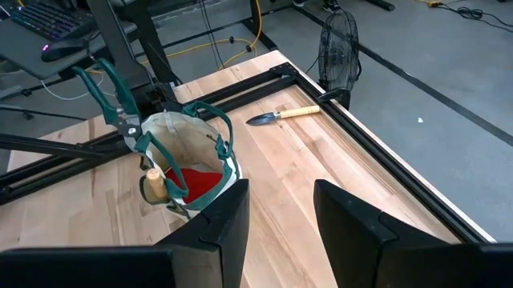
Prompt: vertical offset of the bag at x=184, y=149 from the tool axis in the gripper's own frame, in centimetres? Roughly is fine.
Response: Go 13 centimetres down.

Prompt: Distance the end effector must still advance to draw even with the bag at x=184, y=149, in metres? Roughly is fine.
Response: About 0.36 metres, forward only.

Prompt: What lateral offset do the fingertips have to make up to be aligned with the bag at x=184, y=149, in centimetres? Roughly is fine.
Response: That's 16 centimetres to the left.

